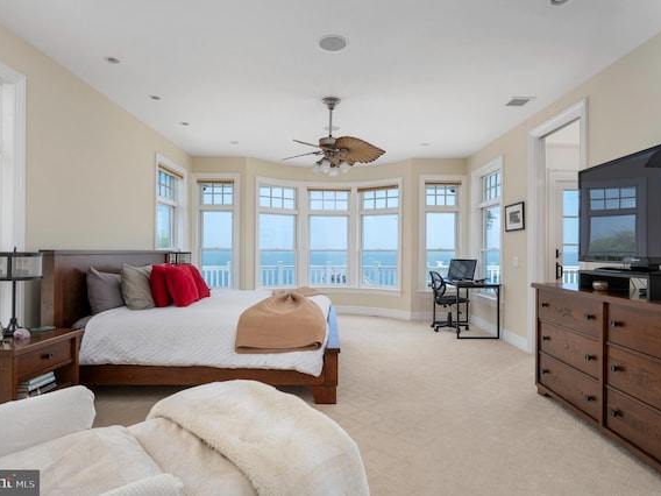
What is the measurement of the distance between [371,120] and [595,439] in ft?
12.5

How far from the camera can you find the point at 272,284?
23.5 ft

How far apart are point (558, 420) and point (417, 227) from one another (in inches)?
165

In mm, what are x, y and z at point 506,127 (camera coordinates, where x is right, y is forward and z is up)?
(2284, 5004, 1558)

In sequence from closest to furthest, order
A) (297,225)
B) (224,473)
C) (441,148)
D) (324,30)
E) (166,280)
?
1. (224,473)
2. (324,30)
3. (166,280)
4. (441,148)
5. (297,225)

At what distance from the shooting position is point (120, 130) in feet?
14.3

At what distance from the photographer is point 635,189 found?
103 inches

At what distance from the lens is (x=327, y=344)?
3240 mm

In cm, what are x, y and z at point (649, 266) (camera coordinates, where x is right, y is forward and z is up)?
(213, 257, -12)

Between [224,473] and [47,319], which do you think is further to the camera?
[47,319]

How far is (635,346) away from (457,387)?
155cm

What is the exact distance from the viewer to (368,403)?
10.2 ft

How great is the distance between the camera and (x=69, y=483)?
1.00 m

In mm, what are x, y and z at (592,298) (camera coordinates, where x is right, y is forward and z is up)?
(1772, 2607, -342)

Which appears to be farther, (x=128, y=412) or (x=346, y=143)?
(x=346, y=143)

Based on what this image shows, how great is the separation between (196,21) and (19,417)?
2593 millimetres

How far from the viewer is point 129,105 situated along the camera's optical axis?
14.2 ft

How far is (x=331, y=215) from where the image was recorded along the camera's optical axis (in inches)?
292

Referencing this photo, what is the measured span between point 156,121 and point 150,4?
2535 millimetres

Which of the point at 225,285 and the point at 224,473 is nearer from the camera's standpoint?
the point at 224,473

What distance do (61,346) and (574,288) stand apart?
12.6 ft

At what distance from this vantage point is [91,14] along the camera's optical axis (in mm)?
2644

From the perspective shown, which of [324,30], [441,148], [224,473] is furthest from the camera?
[441,148]
